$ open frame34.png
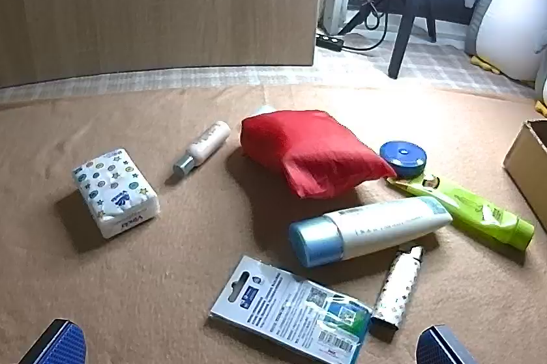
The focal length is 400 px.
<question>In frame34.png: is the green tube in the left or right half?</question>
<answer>Right.</answer>
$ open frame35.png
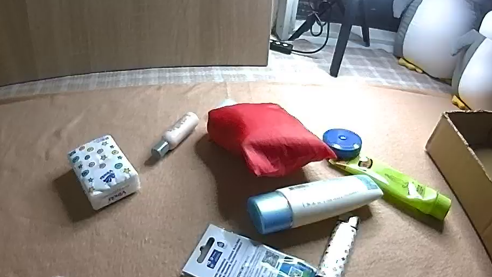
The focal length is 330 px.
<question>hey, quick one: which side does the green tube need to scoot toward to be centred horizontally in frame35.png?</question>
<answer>Left.</answer>
